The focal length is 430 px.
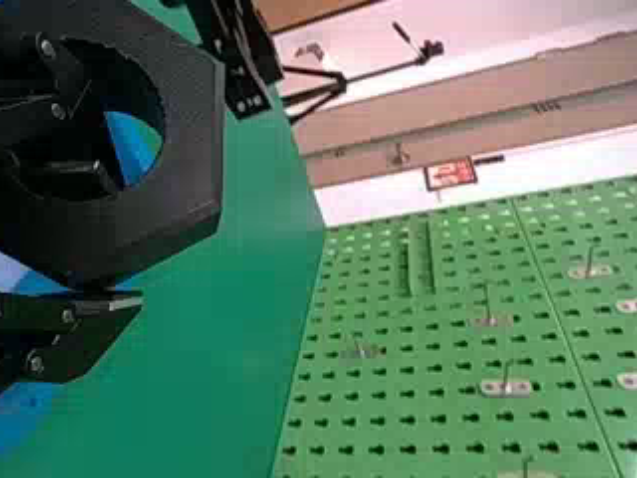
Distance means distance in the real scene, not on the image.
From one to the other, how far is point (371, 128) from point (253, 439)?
169.5cm

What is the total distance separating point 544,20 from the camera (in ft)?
7.923

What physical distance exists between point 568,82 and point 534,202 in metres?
1.135

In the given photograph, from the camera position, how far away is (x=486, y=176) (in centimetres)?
143.7

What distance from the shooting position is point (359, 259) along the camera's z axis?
1093 mm

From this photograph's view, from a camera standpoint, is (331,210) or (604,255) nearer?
(604,255)

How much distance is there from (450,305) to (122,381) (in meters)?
0.646

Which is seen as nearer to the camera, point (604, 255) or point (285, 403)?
point (285, 403)

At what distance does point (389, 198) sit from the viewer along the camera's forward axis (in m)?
1.513

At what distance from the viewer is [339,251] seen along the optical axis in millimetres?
1152

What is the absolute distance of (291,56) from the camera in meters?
2.870

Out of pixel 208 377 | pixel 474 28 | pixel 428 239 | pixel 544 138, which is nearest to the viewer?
pixel 208 377

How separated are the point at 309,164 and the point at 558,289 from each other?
4.270 feet

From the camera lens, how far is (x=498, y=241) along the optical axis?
0.988 m

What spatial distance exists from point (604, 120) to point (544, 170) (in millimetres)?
393

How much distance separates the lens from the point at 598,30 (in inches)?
89.25

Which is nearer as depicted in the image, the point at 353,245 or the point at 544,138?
the point at 353,245

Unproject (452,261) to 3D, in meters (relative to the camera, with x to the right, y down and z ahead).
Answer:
(0.306, 0.052, 0.981)

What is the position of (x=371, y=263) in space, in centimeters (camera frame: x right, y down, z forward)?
(13.0, 6.2, 106.7)

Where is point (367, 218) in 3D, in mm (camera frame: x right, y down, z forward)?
(163, -70, 1451)

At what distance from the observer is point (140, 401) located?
1.469 ft

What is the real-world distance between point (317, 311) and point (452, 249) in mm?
350

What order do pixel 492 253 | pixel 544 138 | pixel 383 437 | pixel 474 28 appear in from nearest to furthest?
pixel 383 437 < pixel 492 253 < pixel 544 138 < pixel 474 28
